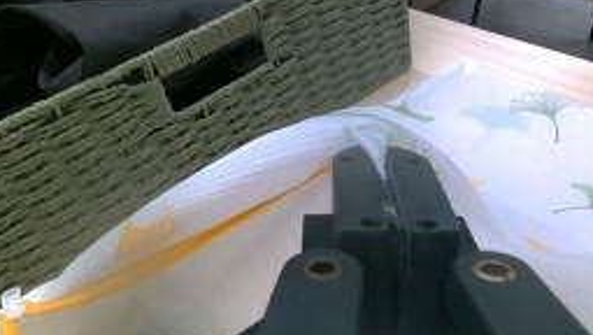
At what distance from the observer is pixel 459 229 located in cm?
7.9

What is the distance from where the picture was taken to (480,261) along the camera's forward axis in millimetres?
71

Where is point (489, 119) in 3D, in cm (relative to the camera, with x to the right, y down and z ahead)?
(14.9, -3.7, 37.9)

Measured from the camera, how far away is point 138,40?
1.088ft

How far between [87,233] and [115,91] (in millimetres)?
95

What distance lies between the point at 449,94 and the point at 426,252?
0.364 meters

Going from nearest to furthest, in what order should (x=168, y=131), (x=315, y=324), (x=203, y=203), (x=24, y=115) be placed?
(x=315, y=324) → (x=203, y=203) → (x=24, y=115) → (x=168, y=131)

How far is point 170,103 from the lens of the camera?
348 mm

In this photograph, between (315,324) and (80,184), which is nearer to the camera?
(315,324)

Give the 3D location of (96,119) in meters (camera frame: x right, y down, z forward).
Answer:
(-0.117, -0.028, 0.305)

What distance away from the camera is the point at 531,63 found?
432 millimetres

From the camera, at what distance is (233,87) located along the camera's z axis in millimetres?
357

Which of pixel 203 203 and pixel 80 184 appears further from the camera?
pixel 80 184

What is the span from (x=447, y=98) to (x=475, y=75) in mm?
42

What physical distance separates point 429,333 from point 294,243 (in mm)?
93

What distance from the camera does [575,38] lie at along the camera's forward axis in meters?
1.589

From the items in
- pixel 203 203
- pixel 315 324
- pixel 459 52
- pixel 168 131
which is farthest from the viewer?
pixel 459 52

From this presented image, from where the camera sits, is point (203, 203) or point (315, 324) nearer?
point (315, 324)

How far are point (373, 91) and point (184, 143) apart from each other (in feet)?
0.600

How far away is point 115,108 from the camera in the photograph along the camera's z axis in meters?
0.310

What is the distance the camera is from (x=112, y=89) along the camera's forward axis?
0.996ft

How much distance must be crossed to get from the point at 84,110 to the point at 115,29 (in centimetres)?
5.9

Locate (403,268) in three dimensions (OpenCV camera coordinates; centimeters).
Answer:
(1.7, 1.6, 8.0)
